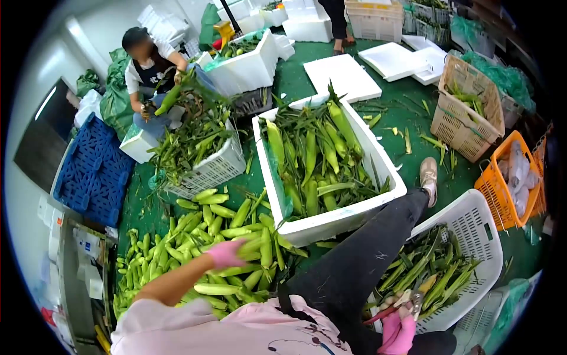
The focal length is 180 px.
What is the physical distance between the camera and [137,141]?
3.446 feet

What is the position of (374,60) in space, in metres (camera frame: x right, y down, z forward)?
(0.786, -0.954, 1.154)

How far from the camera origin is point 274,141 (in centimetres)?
77.2

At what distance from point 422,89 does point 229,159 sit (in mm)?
1553

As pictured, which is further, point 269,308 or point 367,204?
point 367,204

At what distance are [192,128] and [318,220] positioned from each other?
2.883 feet

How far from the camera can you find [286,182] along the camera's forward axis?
837mm

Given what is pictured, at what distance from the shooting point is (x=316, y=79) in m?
1.228

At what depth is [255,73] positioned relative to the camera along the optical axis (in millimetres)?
1182

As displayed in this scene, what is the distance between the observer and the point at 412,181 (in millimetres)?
761

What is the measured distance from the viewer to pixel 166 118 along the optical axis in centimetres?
114.6

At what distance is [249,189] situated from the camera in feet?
3.483

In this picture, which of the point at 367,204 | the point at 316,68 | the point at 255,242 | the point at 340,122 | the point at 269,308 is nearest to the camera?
the point at 269,308

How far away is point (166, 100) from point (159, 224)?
970 mm

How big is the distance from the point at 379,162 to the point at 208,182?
94.7 centimetres

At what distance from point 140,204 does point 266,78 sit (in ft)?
5.344

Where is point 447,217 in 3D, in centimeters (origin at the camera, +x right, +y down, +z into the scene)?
(80.7, 21.0, 58.1)

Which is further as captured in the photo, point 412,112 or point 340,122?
point 412,112

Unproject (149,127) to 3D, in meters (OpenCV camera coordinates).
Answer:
(-0.975, -0.348, 1.056)

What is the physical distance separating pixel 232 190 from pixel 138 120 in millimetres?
870

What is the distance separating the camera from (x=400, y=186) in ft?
1.652

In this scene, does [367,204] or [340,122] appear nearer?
[367,204]

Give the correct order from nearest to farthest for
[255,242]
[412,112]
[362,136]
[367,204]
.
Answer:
1. [367,204]
2. [255,242]
3. [362,136]
4. [412,112]
